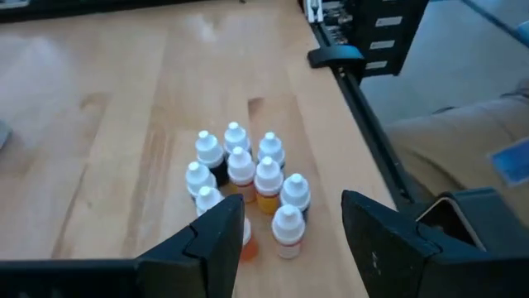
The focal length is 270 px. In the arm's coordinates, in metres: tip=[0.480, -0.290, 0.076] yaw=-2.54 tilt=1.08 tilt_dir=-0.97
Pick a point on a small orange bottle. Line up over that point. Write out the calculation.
Small orange bottle: pixel (250, 247)
Going straight down, the gripper lands at: (287, 239)
Gap right in the picture ≈ -0.020 m
Gap up in the picture ≈ 0.004 m
Picture right, in the arm's axes = (cos(yaw), sin(yaw)) = (cos(-2.54), sin(-2.54)) = (-0.824, -0.566)
Picture up, in the arm's axes = (-sin(yaw), cos(yaw)) = (0.566, -0.824)
Move = gap right · picture right + gap up · picture up = -0.020 · (-0.824, -0.566) + 0.004 · (0.566, -0.824) = (0.019, 0.008) m
Target = tip + move = (0.480, -0.290) + (0.019, 0.008) = (0.499, -0.282) m
Length of the move = √(0.019² + 0.008²) = 0.021 m
Lined up to begin with (within 0.02 m)? 0.021 ≥ 0.02, so no
